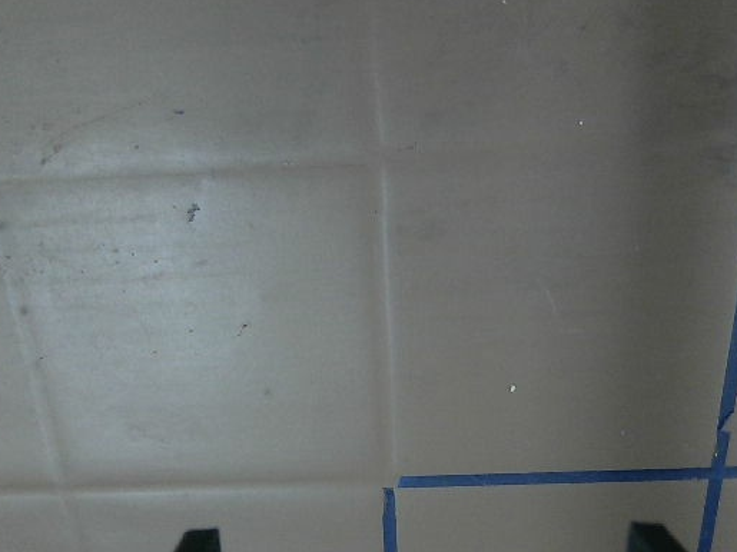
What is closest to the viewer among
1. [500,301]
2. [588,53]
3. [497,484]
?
[588,53]

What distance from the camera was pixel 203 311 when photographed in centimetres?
44.8

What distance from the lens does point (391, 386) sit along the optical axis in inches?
18.06

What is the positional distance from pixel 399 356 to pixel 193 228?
161mm

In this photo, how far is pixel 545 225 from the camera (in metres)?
0.419

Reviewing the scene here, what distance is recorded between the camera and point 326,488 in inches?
19.24

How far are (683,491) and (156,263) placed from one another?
410mm

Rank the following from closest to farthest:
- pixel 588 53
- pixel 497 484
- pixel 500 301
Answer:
pixel 588 53 → pixel 500 301 → pixel 497 484

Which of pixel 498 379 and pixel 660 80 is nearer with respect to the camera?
pixel 660 80

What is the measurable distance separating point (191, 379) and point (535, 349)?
240mm

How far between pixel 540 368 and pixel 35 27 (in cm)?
38.0

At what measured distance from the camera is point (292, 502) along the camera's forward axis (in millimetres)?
494

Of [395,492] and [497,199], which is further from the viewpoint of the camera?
[395,492]

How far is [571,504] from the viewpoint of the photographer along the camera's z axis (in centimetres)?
48.4

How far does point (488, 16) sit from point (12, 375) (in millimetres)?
398

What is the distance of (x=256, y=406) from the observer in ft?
1.537

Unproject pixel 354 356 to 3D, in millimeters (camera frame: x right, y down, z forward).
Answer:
(-10, 56, 453)

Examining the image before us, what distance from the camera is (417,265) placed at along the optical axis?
0.431 m

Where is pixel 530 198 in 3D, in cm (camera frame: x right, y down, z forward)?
(10.1, -4.9, 41.4)

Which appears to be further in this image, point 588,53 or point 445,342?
point 445,342

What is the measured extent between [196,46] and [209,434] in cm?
26.4

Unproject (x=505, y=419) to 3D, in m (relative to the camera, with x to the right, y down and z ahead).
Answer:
(0.097, 0.101, 0.462)

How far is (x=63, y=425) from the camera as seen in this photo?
480mm
